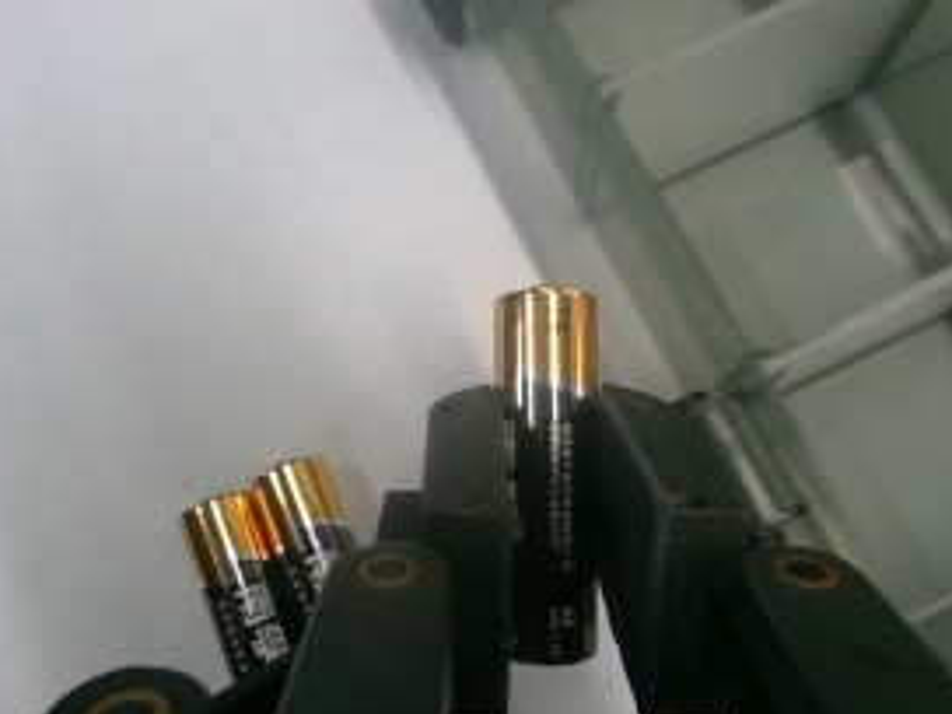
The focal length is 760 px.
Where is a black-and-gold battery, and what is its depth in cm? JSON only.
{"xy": [299, 498], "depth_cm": 13.6}
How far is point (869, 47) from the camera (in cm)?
13.8
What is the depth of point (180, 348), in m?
0.15
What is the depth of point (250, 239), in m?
0.16
